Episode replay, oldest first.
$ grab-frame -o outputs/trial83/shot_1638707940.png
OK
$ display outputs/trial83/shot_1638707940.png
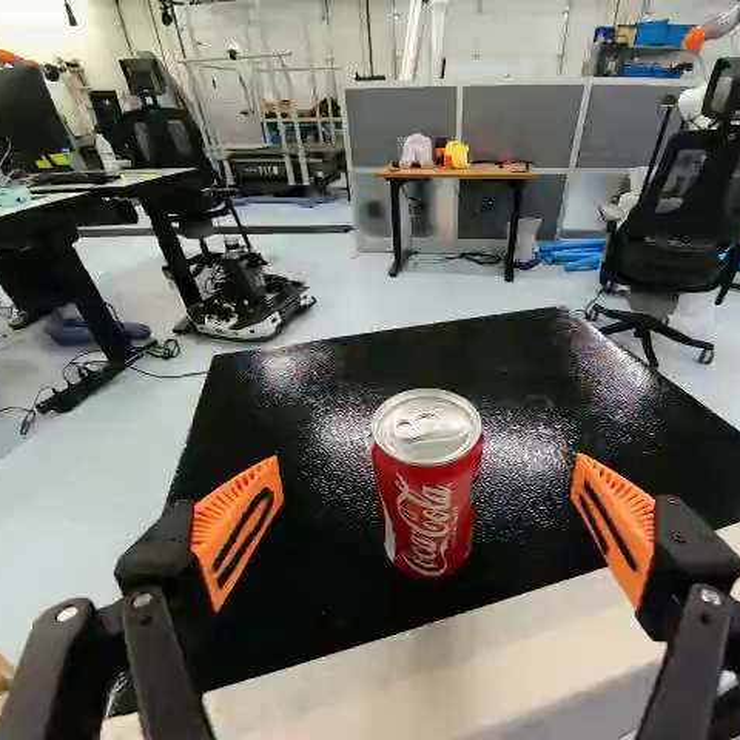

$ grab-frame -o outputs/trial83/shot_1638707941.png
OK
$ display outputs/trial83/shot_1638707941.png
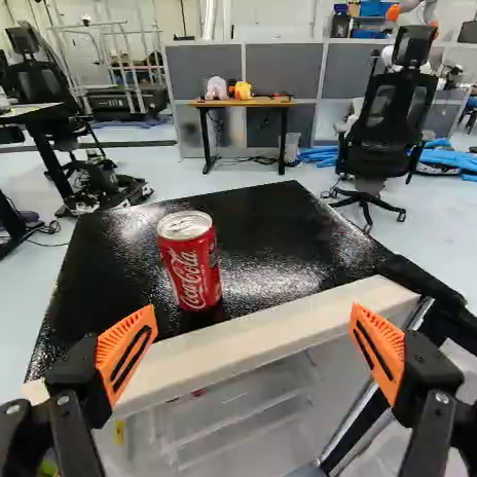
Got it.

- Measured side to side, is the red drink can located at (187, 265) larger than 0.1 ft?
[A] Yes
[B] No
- [A]
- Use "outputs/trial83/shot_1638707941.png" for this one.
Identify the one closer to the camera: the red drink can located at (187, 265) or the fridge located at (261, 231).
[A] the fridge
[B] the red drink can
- [B]
